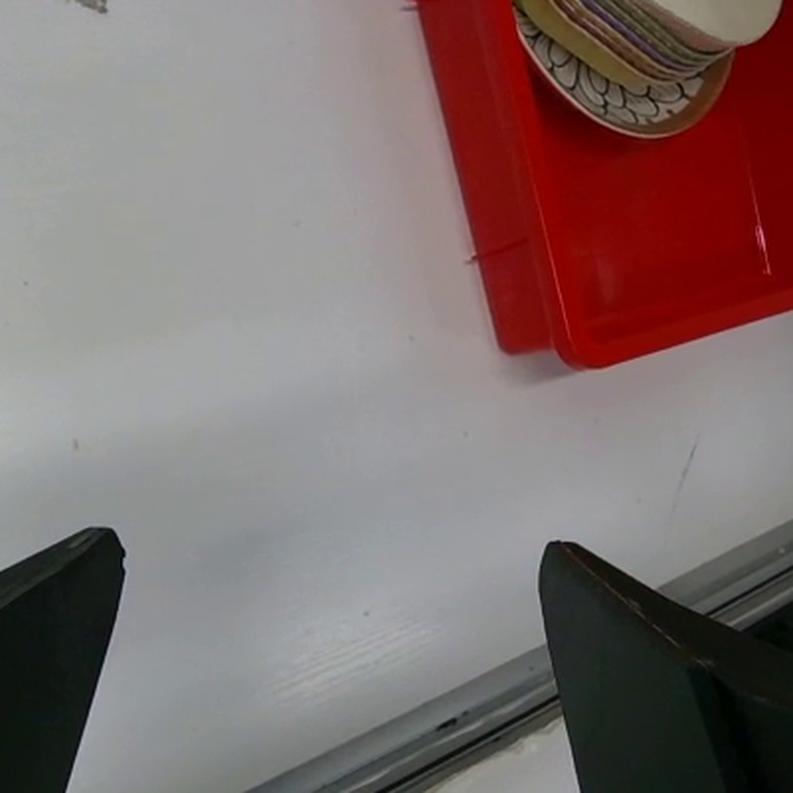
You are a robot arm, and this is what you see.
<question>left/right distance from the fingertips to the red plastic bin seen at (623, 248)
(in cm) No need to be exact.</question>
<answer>Right: 17 cm.</answer>
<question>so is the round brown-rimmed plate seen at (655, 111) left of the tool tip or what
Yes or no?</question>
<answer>No.</answer>
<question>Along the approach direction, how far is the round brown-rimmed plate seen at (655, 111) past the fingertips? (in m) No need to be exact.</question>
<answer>About 0.38 m.</answer>
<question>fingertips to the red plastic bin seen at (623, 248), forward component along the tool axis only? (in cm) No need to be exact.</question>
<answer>About 34 cm.</answer>
